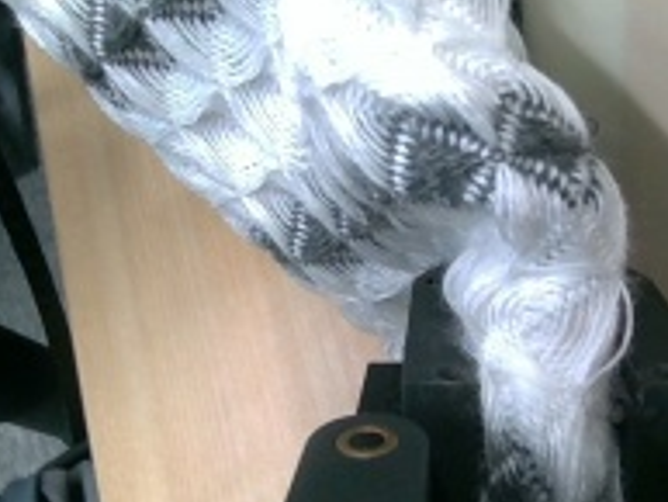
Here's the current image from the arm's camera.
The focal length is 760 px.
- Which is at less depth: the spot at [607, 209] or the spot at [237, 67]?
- The spot at [607, 209] is nearer.
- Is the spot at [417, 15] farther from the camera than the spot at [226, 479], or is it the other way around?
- The spot at [226, 479], I'd say.
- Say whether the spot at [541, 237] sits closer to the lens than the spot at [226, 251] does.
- yes
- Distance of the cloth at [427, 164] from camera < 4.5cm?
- no
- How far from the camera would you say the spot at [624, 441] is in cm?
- That's 7.5cm.
